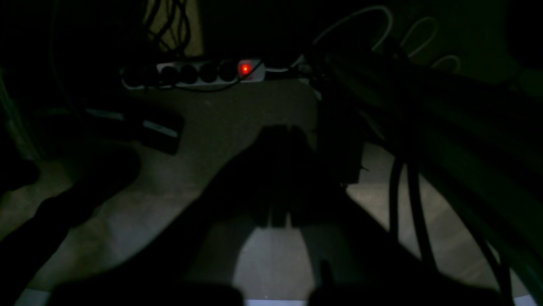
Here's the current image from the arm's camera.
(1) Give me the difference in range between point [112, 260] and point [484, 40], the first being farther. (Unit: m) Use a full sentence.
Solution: The depth gap between point [484, 40] and the farther point [112, 260] is 0.335 m.
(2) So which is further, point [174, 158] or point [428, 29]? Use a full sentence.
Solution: Between point [174, 158] and point [428, 29], the more distant from the lens is point [174, 158].
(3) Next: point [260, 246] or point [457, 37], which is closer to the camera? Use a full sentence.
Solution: When point [260, 246] and point [457, 37] are compared by distance to the camera, the closer is point [457, 37].
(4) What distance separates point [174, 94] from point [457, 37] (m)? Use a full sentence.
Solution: The vector from point [174, 94] to point [457, 37] has a length of 0.744 m.
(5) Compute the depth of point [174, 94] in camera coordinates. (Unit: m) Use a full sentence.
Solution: Along the camera's viewing axis, point [174, 94] is 0.643 m out.
